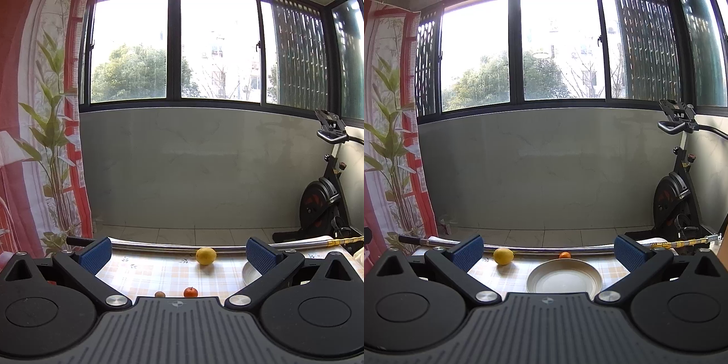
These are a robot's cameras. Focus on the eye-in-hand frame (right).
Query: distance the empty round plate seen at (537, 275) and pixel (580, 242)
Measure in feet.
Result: 3.5
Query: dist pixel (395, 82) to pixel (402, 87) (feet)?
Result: 0.2
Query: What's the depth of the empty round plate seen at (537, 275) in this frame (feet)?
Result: 1.8
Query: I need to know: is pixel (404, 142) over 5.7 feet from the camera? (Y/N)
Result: N
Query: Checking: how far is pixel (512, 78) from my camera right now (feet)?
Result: 5.1
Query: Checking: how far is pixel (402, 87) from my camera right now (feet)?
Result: 2.7
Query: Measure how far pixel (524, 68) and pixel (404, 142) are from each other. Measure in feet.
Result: 3.6
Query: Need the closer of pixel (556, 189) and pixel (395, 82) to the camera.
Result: pixel (395, 82)
